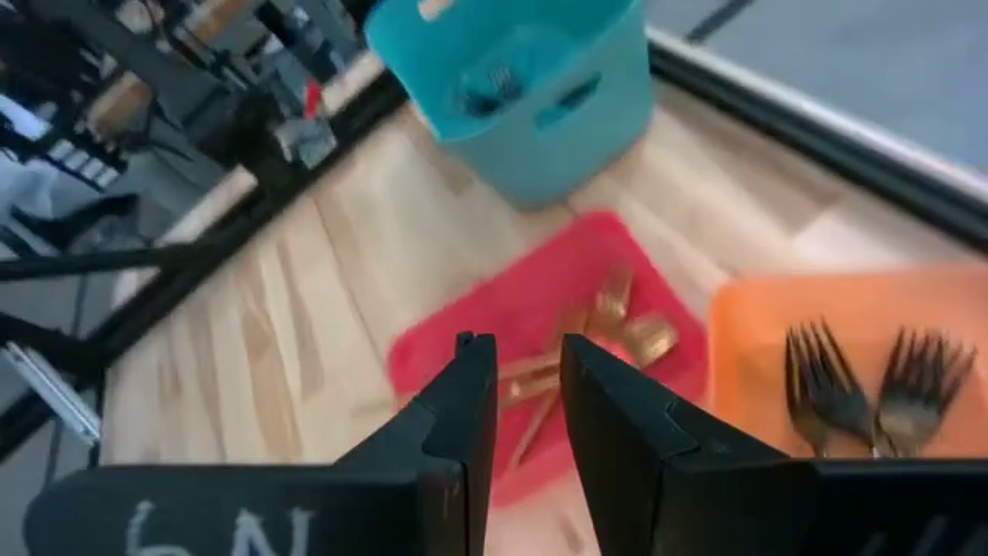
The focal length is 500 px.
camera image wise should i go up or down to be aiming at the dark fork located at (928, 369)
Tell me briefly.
Down, in the camera frame.

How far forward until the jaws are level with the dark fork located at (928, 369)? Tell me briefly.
About 121 millimetres along the axis.

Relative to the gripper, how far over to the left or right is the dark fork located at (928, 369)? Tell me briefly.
209 millimetres to the right or so.

